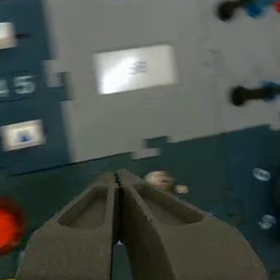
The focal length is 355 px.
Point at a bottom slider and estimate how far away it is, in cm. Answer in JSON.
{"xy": [22, 136], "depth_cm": 19.7}
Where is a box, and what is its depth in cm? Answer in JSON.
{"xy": [132, 32], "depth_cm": 21.4}
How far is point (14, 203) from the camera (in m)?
0.20
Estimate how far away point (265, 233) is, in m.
0.23
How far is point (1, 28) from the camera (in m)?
0.18
